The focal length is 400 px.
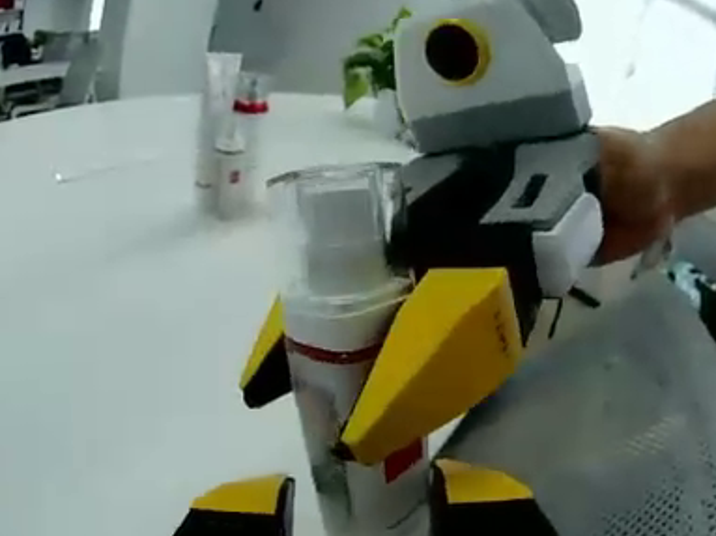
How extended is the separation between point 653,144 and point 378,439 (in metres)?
0.204

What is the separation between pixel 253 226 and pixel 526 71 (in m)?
0.365

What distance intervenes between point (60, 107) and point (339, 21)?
1.933m

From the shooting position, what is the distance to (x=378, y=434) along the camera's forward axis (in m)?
0.070

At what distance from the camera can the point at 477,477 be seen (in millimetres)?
93

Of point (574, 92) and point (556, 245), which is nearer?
point (556, 245)

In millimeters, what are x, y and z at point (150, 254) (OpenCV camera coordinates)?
(-201, -15, 348)

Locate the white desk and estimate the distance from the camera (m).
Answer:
[36, 344], 0.218 m

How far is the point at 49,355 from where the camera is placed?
8.47 inches

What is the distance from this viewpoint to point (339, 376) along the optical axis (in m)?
0.084

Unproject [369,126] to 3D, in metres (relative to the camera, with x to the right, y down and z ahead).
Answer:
(0.033, -0.431, 1.152)

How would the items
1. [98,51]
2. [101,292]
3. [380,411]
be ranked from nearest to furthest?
[380,411], [101,292], [98,51]

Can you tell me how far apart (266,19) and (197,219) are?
307.5 centimetres

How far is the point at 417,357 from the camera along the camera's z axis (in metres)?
0.074

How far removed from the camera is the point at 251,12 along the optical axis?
9.001 feet

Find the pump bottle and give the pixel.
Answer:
(350,353)

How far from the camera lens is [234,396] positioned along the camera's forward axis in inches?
9.40

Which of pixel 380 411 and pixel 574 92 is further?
pixel 574 92

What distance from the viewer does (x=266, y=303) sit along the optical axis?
0.328 m
